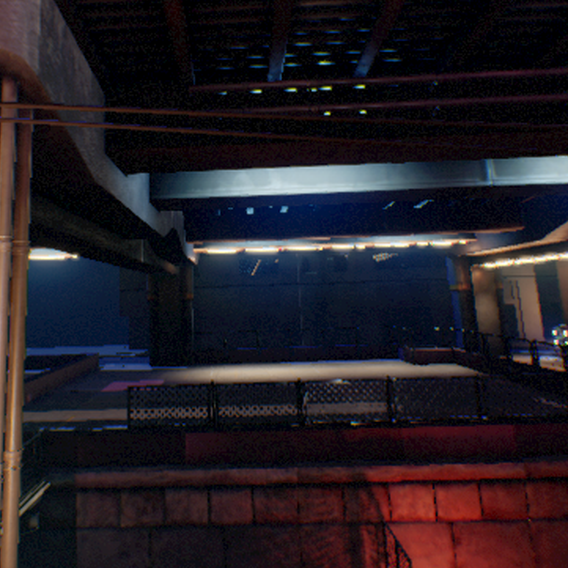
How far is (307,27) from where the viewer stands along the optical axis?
8.63m

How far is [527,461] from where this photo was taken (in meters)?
15.3

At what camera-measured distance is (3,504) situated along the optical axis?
6.43m

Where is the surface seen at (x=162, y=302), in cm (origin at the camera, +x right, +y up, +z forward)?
(-872, -121, 3561)

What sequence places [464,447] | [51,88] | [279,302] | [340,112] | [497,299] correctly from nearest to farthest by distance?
[51,88]
[340,112]
[464,447]
[497,299]
[279,302]

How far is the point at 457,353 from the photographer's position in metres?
34.0

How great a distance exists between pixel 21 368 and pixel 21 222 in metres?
1.94

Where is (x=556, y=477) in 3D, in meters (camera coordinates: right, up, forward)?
(7.06, -4.93, 15.52)

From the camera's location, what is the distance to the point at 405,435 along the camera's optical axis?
15363 mm

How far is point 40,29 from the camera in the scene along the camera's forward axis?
608cm

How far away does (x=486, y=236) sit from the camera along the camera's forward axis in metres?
31.8

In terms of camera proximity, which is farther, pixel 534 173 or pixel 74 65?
pixel 534 173

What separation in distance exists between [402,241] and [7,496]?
95.9ft

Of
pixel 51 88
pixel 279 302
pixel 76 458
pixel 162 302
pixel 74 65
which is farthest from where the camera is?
pixel 279 302

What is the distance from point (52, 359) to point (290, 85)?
3210 centimetres

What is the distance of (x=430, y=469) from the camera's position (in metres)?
15.0

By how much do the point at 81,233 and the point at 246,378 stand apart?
61.3 feet

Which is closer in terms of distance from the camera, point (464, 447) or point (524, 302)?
point (464, 447)

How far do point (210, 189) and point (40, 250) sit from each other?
2033 cm

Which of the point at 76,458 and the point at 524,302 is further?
the point at 524,302

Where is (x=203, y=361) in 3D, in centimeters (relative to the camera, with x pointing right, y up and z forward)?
(-586, -523, 3648)

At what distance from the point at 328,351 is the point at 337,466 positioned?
22.6 m

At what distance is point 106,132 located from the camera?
9.68 metres
